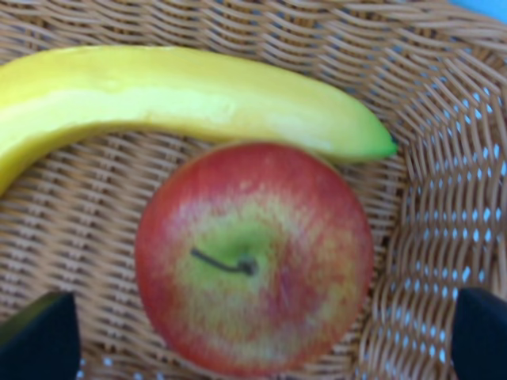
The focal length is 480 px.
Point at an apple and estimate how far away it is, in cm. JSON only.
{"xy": [254, 241], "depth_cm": 14.0}
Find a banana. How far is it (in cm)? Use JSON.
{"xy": [67, 95], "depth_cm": 17.6}
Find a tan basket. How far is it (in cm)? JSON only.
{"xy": [423, 62], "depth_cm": 18.5}
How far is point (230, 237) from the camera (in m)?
0.14
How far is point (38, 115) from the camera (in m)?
0.18
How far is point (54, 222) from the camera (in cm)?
20.8
